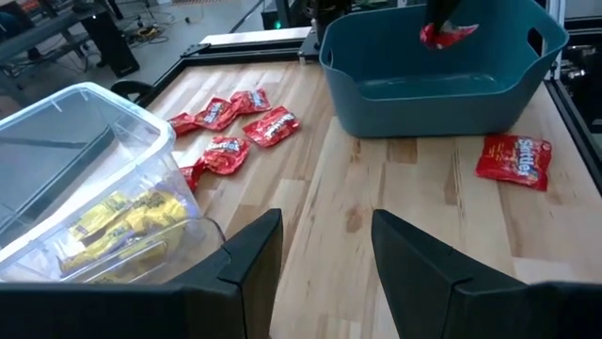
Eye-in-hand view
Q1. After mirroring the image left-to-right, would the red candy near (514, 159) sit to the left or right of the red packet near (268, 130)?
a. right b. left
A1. b.

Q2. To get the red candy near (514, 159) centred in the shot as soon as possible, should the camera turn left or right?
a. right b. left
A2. a.

